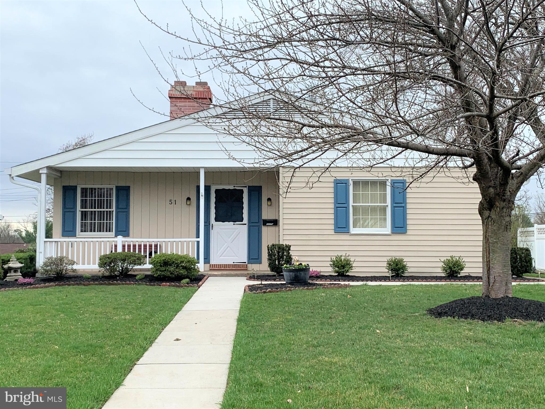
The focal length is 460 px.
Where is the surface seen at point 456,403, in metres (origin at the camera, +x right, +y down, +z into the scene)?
(1.35, 1.46, 3.36)

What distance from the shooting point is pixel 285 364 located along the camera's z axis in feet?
14.3

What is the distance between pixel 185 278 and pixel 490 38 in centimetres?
784

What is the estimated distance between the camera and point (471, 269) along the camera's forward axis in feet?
38.0

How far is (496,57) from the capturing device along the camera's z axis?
446 cm

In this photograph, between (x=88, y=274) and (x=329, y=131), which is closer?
(x=329, y=131)

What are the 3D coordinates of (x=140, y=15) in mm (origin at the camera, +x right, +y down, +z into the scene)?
(-1632, -2324, 5617)

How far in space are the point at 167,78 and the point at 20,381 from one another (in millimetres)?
3716

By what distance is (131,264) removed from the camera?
10602 millimetres

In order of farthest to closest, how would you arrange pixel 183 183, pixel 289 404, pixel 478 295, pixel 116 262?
pixel 183 183, pixel 116 262, pixel 478 295, pixel 289 404

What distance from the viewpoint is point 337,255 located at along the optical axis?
1151 centimetres

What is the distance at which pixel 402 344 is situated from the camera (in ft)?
16.1

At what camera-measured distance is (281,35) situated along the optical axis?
5168mm

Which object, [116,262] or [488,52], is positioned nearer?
[488,52]

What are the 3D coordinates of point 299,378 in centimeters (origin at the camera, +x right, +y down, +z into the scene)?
(24, 152, 396)

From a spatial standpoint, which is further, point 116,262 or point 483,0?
point 116,262

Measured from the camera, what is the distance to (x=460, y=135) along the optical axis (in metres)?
6.19

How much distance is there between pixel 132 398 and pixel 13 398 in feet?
2.95

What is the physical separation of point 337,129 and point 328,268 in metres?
6.92

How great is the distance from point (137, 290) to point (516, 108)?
23.8 ft

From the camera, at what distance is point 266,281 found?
1014 cm

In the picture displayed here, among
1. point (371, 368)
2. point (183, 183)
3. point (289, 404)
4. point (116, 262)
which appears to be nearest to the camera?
point (289, 404)

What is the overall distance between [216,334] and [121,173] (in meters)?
7.78
